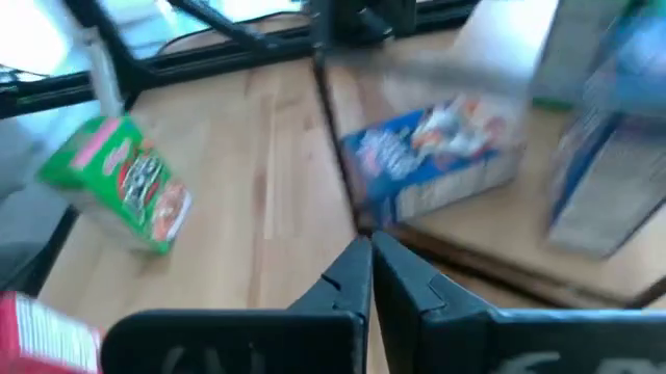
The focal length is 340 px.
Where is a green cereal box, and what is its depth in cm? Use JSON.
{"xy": [107, 170], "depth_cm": 26.9}
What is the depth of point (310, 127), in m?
0.427
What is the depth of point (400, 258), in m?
0.083
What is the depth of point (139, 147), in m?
0.301
